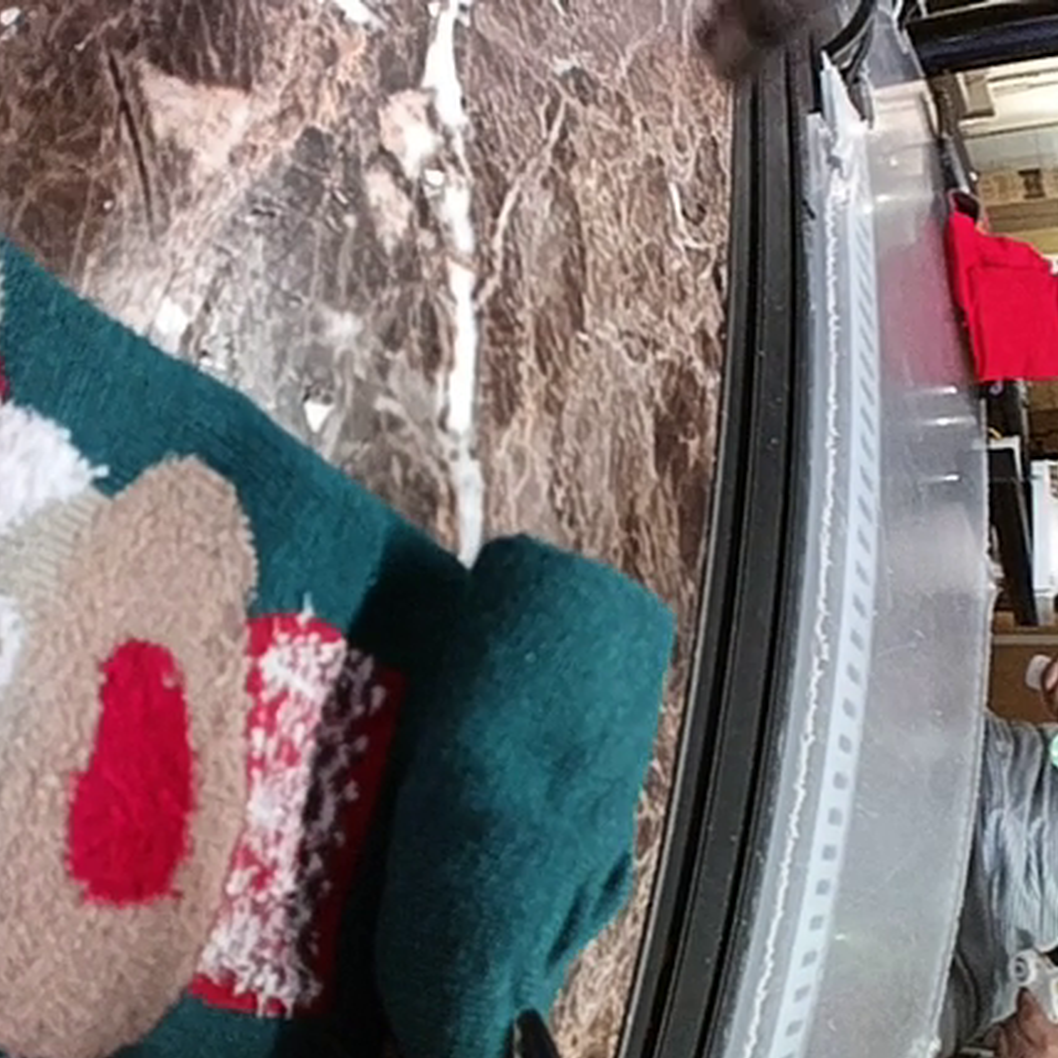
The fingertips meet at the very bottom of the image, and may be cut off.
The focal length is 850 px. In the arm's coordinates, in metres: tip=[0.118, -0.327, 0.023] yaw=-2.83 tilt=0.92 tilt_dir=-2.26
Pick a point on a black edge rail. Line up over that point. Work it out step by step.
Black edge rail: at (725, 767)
Where the gripper would land: (398, 1015)
Gap right in the picture: about 0.103 m
Gap up in the picture: about 0.016 m
Picture right, in the arm's axes = (cos(yaw), sin(yaw)) = (cos(-2.83), sin(-2.83)) = (-0.952, -0.307)
Picture up, in the arm's axes = (-sin(yaw), cos(yaw)) = (0.307, -0.952)
Move = gap right * picture right + gap up * picture up = 0.103 * (-0.952, -0.307) + 0.016 * (0.307, -0.952) = (-0.093, -0.047) m
Target = tip + move = (0.118, -0.327) + (-0.093, -0.047) = (0.025, -0.374) m
Distance to move = sqrt((-0.093)^2 + (-0.047)^2) = 0.104 m
Lined up before moving (within 0.02 m)? 0.104 >= 0.02, so no
